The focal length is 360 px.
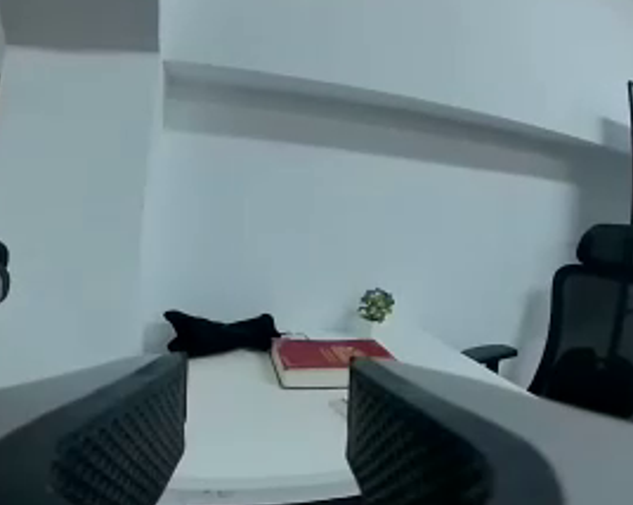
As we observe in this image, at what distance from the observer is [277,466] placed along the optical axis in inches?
19.54

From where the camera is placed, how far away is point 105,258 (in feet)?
2.356

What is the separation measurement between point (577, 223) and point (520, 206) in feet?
1.185

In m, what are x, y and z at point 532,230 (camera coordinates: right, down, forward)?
(0.831, -0.064, 1.297)

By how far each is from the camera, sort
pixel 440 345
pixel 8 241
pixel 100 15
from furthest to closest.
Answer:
pixel 440 345 → pixel 8 241 → pixel 100 15

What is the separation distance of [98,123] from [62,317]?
45.7 centimetres

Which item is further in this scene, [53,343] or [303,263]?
[303,263]

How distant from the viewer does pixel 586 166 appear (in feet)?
4.468

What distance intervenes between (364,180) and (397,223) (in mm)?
174

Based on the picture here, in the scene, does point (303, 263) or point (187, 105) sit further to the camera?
point (303, 263)

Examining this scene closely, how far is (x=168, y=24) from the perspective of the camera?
697mm

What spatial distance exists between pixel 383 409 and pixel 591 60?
1.696 metres

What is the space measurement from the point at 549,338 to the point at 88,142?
1.536 m

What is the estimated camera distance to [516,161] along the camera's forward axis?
4.048 feet

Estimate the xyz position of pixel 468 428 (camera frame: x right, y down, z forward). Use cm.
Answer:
(3.4, 3.9, 7.5)

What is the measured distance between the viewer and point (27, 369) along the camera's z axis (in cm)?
69.6

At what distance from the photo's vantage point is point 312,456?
530 millimetres

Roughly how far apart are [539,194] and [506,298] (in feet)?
1.365

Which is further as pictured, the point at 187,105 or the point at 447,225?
the point at 447,225

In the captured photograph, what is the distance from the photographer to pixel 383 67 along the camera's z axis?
879 mm

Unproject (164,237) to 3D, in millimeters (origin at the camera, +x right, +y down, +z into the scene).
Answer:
(-417, -34, 926)

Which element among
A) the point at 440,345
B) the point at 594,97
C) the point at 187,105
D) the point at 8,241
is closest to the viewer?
the point at 8,241

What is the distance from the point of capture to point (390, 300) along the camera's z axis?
3.440 feet
